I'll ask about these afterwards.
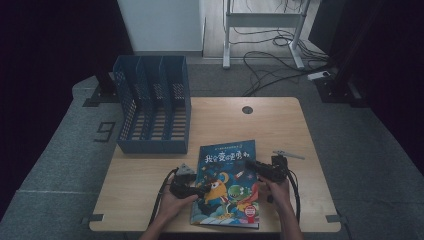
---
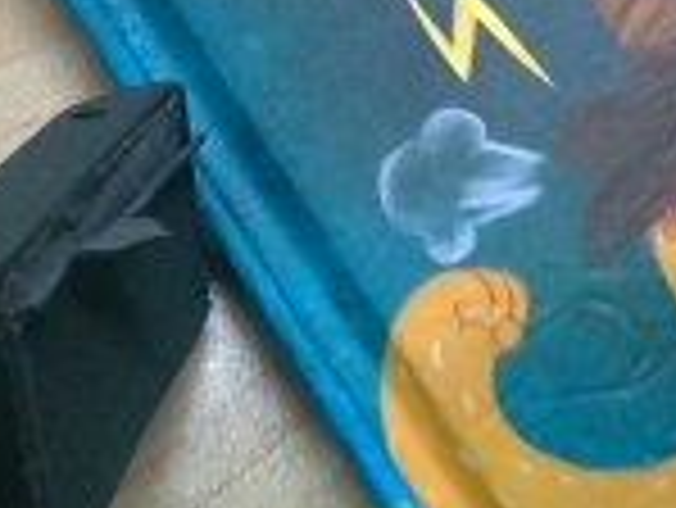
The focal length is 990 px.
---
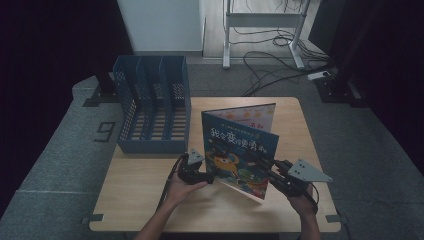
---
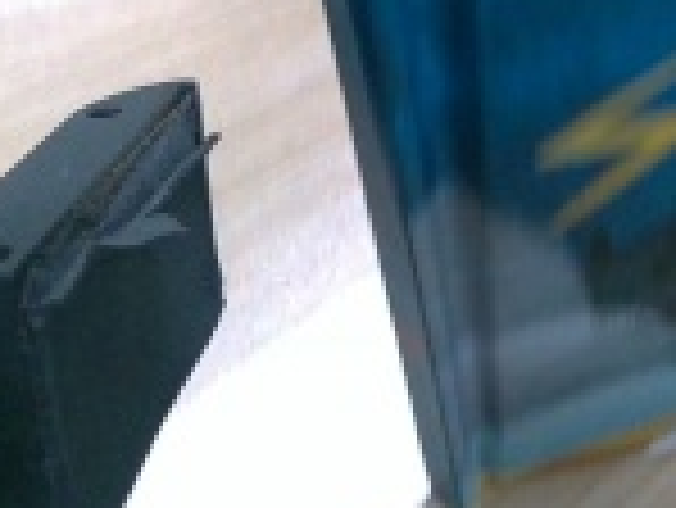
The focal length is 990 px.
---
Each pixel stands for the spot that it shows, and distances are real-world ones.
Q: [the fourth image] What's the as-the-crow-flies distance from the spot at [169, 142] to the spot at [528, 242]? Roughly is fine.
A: 0.04 m
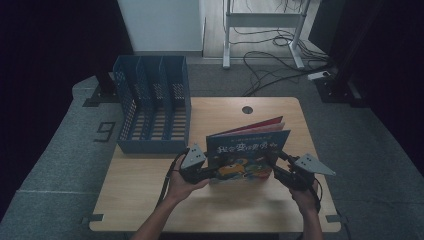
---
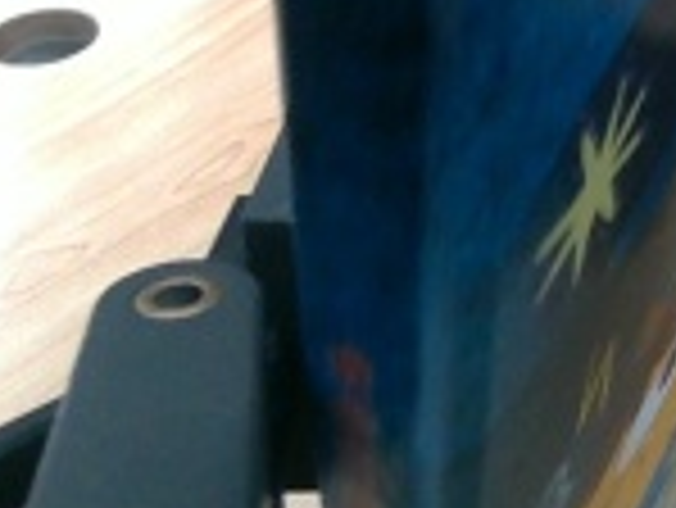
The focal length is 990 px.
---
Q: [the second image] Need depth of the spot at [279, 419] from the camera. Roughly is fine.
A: 0.11 m
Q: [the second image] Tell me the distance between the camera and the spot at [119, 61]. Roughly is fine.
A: 0.11 m
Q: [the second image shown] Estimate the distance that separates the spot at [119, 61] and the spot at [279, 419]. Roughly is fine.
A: 0.04 m
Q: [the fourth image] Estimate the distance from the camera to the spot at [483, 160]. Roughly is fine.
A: 0.10 m
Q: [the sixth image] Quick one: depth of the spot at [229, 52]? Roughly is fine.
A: 0.45 m
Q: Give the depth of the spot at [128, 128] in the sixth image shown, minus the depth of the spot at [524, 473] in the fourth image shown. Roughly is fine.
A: 0.25 m
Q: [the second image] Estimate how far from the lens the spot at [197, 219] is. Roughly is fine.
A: 0.09 m
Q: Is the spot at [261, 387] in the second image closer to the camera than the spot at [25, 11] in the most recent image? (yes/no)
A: yes
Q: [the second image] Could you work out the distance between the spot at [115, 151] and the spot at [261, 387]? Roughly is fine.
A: 0.04 m
